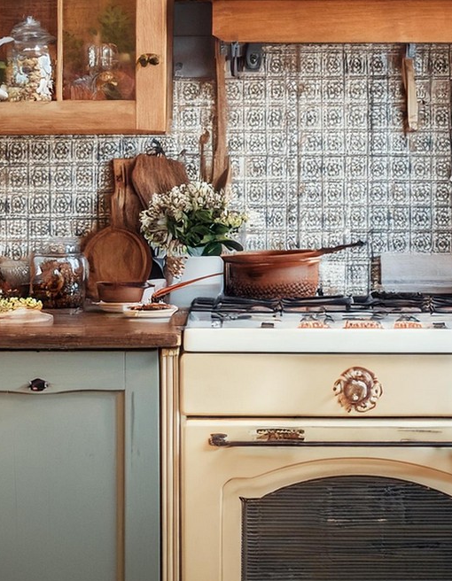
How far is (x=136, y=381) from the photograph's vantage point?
7.44 feet

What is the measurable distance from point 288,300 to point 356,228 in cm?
46

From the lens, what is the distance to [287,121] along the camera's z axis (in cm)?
289

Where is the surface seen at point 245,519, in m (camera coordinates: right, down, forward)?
(0.04, 0.49, 2.30)

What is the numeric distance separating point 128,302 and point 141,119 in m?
0.47

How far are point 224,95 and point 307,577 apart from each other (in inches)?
51.4

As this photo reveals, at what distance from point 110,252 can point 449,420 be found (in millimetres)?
1082

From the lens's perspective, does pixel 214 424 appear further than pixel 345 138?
No

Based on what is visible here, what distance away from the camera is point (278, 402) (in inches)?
89.5

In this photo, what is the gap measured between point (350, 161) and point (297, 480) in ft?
3.29

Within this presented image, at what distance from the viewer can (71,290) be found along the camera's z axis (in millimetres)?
2637

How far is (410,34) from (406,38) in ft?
0.04

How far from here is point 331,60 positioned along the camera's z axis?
2880mm

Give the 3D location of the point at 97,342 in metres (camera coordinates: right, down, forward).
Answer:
(-0.28, 0.11, 2.24)

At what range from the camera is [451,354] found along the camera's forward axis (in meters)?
2.26

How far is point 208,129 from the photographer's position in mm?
2898

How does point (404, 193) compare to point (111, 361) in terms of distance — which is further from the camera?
point (404, 193)

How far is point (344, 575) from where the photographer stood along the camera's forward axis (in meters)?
2.31

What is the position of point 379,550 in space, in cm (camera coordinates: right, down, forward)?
(33, 56, 230)

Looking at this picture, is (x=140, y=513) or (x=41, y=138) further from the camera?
(x=41, y=138)

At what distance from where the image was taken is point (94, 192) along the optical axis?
2.93 m
